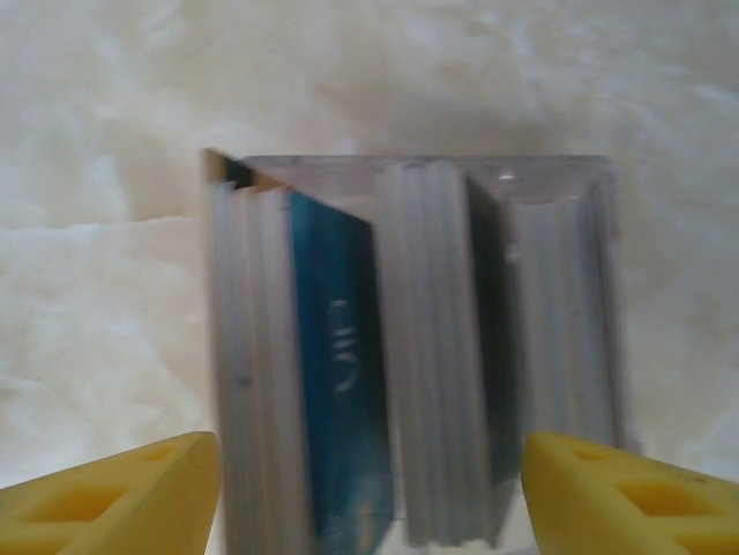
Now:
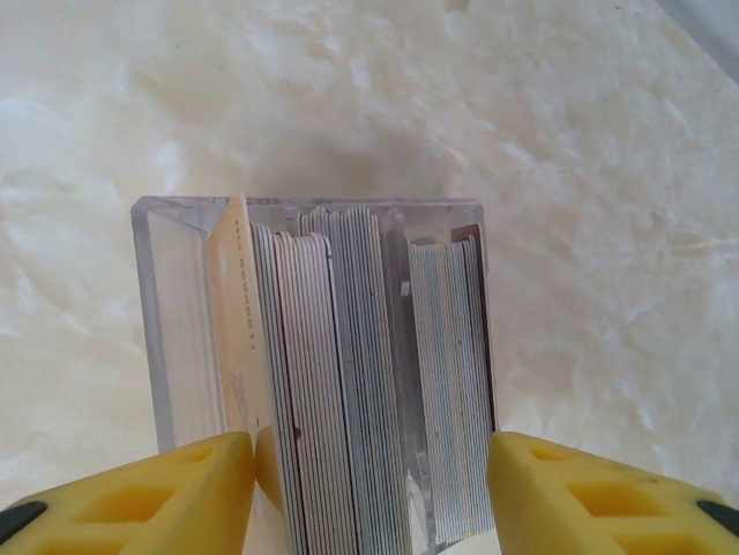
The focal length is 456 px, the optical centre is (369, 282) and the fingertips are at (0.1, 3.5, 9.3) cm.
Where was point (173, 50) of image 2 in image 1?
[342, 56]
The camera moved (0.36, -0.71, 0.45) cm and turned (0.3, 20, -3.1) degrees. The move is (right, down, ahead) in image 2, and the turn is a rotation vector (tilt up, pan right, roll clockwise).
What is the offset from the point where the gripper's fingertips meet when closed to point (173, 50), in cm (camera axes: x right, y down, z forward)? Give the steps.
In image 1: (342, 56)
Lens distortion: small, but the point shifts too little to triangulate reliably
Estimated depth ≈ 15.4 cm
Right of the camera = (x - centre x) × depth / focal length = (173 - 369) × 15.4 / 456 = -6.6 cm
Down from the camera = (y - centre y) × depth / focal length = (50 - 282) × 15.4 / 456 = -7.8 cm
From the fingertips = (right, down, depth) - fingertips = (-6.6, -7.8, 15.4) - (0.1, 3.5, 9.3) = (-6.7, -11.3, 6.1) cm
Between the fingers? no
